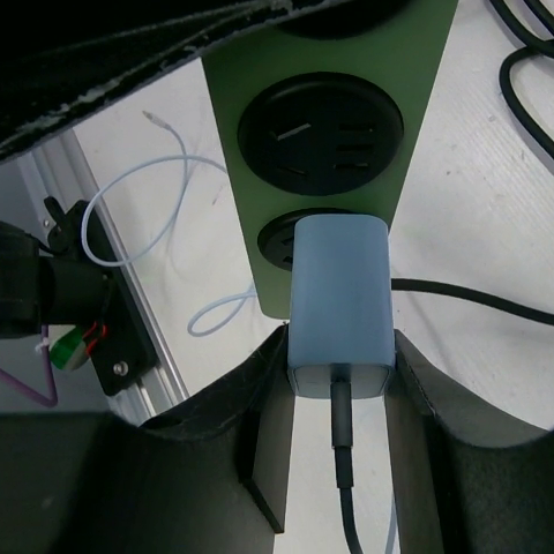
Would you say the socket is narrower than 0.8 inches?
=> no
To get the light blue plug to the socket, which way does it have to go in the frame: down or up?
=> up
